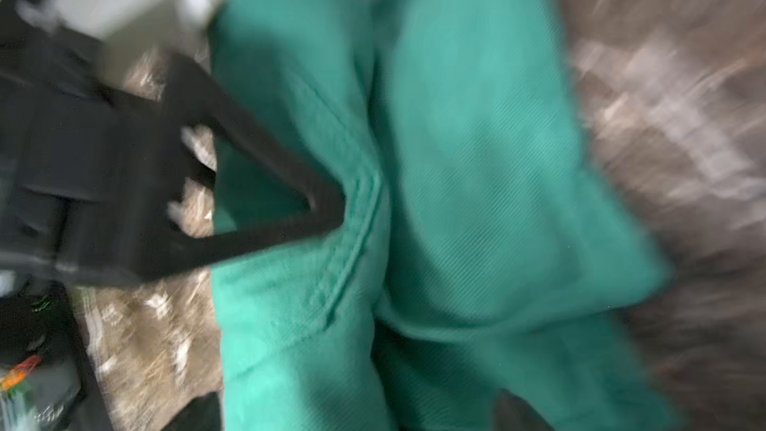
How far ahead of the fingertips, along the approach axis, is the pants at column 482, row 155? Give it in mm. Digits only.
90
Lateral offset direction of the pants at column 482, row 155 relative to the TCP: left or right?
right
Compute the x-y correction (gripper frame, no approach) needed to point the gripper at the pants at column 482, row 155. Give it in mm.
57 right, 35 up
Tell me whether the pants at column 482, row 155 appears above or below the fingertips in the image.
above
